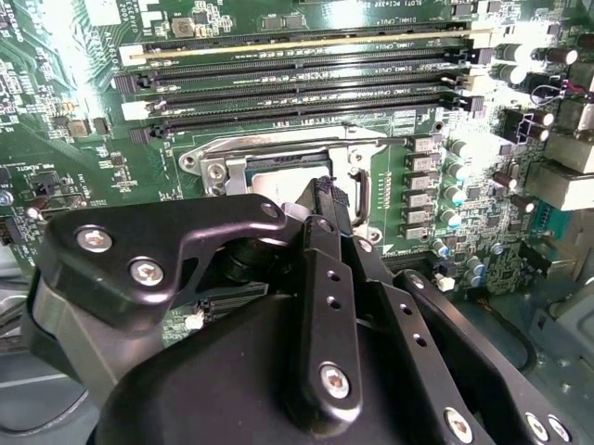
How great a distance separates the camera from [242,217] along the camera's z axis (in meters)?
0.105

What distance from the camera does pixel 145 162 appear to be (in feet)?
0.568

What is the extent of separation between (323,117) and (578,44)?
12.9 centimetres

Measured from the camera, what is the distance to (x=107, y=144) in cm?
16.7

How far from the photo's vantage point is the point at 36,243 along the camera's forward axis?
18.4 cm

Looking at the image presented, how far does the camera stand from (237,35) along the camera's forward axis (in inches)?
6.05

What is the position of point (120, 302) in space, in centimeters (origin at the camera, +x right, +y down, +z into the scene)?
(-3.2, 1.5, 6.8)

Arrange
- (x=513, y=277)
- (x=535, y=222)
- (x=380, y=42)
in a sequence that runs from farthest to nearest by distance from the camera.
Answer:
(x=513, y=277), (x=535, y=222), (x=380, y=42)

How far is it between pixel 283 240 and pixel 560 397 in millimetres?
178

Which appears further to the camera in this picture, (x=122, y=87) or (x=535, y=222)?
(x=535, y=222)

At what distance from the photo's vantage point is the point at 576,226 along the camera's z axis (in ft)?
0.682

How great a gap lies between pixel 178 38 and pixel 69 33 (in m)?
0.042

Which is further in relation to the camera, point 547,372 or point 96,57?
point 547,372

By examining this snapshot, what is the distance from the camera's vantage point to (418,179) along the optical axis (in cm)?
19.2

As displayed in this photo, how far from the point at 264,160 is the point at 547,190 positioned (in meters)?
0.152

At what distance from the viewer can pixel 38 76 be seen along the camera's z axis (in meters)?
0.150

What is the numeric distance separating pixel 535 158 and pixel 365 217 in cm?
10.3

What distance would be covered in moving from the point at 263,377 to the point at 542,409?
0.065 meters

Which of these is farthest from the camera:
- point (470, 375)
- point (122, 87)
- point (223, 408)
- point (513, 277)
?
point (513, 277)

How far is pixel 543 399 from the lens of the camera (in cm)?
8.6

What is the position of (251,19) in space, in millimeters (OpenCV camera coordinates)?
(-18, -83, 152)

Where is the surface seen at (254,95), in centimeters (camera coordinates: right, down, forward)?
(-1.8, -5.5, 16.4)

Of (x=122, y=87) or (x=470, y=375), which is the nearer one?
(x=470, y=375)
